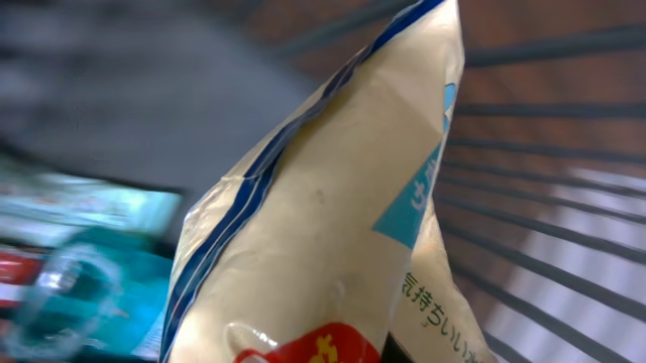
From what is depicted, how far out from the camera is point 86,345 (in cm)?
20.4

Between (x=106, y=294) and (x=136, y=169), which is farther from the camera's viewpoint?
(x=136, y=169)

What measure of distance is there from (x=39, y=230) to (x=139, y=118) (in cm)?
9.1

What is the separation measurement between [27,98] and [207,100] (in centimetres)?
10.5

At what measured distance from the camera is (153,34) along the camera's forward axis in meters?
0.219

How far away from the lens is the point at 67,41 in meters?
0.201

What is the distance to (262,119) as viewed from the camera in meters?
0.268

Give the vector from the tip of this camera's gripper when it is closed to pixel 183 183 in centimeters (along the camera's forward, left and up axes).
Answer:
(15.4, 10.7, 3.3)

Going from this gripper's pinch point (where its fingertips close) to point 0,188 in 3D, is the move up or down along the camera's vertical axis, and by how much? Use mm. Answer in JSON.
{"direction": "up", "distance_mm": 31}

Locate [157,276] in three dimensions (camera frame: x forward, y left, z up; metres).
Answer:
(0.223, 0.114, -0.065)

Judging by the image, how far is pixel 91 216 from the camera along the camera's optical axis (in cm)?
21.0

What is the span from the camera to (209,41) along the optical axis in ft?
0.767

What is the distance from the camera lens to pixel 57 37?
198 millimetres

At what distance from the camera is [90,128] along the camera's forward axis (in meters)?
0.215

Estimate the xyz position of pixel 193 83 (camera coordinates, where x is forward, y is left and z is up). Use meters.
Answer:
(0.238, 0.096, 0.072)

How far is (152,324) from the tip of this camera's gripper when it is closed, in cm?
18.3

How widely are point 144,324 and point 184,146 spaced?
0.126 m

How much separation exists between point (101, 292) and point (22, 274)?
0.137ft

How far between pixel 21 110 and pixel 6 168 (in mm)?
36

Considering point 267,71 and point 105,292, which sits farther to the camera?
point 267,71

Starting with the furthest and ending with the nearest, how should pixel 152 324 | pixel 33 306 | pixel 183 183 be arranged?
1. pixel 183 183
2. pixel 152 324
3. pixel 33 306

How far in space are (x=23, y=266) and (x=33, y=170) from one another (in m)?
0.057

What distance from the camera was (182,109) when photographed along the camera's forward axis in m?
0.238

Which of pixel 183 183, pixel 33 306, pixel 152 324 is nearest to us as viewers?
pixel 33 306

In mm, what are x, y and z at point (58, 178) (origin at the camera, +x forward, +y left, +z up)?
(204, 168, 2)

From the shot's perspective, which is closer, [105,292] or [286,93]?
[105,292]
